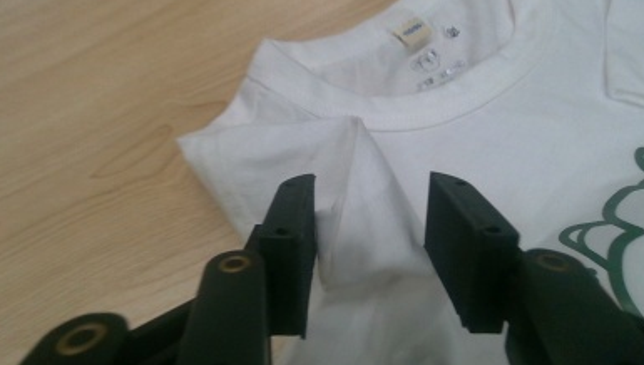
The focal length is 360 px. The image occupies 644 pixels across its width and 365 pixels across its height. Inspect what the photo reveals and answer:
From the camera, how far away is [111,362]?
5.1 cm

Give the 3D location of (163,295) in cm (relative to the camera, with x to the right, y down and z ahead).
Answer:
(-5.7, 4.1, 13.2)

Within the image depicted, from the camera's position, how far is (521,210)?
0.138 m

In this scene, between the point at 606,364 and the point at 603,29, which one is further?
the point at 603,29

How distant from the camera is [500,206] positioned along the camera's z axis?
0.453ft

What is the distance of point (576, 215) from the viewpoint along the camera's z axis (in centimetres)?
13.6

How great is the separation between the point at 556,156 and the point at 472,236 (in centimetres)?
10.1

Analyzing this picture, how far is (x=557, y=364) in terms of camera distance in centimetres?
4.6

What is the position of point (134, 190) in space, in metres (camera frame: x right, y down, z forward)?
(-0.075, 0.003, 0.147)

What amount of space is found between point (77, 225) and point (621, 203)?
0.692 ft

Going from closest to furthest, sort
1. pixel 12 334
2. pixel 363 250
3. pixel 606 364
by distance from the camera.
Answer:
pixel 606 364
pixel 363 250
pixel 12 334

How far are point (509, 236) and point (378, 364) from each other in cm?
5.4

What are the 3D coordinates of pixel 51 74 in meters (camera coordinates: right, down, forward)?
(-0.124, -0.049, 0.170)

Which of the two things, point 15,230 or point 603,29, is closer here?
point 15,230

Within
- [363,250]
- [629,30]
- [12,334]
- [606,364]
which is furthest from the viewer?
[629,30]

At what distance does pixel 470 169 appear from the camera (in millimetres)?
144

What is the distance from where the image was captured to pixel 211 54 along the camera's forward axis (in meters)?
0.171

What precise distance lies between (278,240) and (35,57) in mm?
176

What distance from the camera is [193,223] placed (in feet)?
0.464

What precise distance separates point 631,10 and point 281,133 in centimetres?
18.3

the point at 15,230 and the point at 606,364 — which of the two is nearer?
the point at 606,364

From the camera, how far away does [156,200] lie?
14.6 centimetres

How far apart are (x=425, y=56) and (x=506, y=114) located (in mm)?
44
